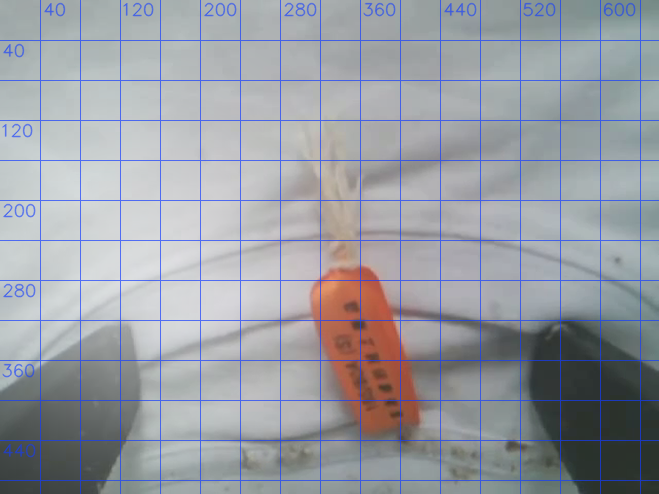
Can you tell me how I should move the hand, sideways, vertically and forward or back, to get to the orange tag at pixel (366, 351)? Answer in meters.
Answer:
right: 0.006 metres, up: 0.012 metres and back: 0.014 metres
